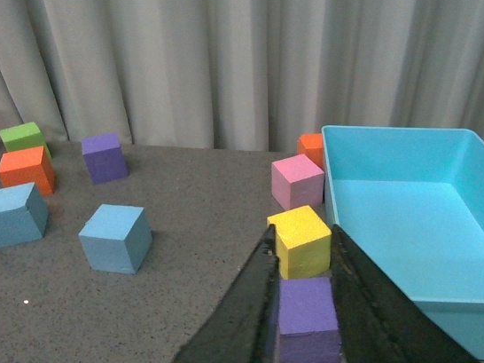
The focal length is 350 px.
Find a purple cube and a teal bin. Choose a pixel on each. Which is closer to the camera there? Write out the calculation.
Purple cube: at (103, 154), depth ≈ 58.7 cm
Teal bin: at (446, 218), depth ≈ 52.6 cm
Depths: 52.6 < 58.7
Closer: teal bin
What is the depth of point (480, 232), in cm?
50.2
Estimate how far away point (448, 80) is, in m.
0.63
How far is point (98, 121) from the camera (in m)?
0.70
